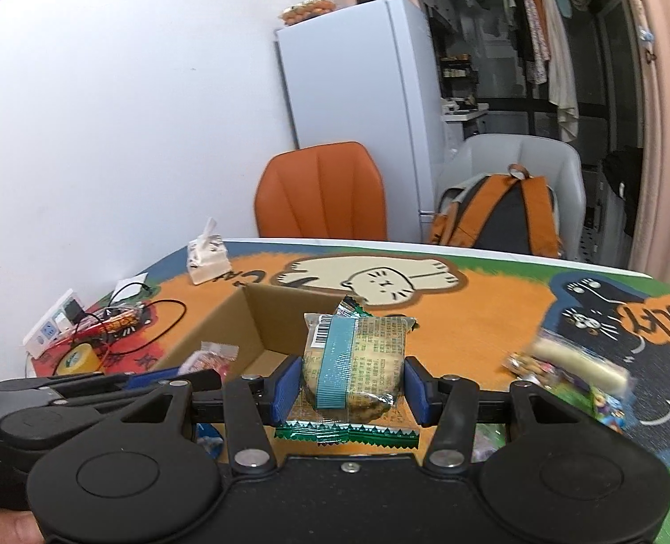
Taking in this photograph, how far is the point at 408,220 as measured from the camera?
1.255 m

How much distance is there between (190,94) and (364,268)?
0.825 metres

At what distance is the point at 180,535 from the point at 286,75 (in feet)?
4.666

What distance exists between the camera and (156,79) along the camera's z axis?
30.43 inches

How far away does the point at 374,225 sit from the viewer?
3.815 ft

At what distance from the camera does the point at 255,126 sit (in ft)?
3.757

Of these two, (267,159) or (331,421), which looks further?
(267,159)

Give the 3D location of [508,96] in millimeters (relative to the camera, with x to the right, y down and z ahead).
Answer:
(1627, -1691, 2535)

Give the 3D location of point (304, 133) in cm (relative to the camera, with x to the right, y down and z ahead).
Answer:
(-12.6, -56.2, 127.1)

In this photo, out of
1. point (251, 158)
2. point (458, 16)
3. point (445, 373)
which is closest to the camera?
point (445, 373)

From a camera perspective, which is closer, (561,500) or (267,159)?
(561,500)

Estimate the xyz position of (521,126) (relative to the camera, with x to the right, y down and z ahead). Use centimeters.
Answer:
(174.7, -140.5, 257.7)

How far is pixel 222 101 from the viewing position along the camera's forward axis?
0.999 metres

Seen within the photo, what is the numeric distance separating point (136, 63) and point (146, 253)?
1.884 ft

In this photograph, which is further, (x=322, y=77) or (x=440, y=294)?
(x=322, y=77)

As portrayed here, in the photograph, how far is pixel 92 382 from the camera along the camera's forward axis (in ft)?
0.504

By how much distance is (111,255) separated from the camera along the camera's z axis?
0.759 m

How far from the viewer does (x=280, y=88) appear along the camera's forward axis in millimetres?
1217

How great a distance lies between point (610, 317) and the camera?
0.332 m

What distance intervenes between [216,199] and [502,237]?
34.57 inches

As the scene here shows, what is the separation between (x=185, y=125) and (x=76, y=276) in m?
0.556

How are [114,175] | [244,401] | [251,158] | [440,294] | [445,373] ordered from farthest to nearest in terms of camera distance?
[251,158] → [114,175] → [440,294] → [445,373] → [244,401]
